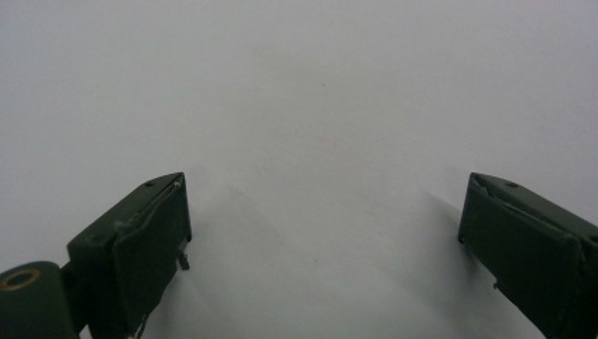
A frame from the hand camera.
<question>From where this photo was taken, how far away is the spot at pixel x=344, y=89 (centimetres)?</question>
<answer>The depth is 12.7 cm.</answer>
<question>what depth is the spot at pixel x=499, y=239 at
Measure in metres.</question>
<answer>Somewhere near 0.073 m.</answer>
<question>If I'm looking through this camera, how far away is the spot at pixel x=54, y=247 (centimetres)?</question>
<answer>9.9 cm, roughly.</answer>
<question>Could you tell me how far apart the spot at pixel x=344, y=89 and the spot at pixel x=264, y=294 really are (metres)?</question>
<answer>I get 0.084 m.</answer>
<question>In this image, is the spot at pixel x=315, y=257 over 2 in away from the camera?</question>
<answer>Yes</answer>
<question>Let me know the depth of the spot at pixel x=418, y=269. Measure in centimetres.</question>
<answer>It's roughly 9.5 cm from the lens.</answer>
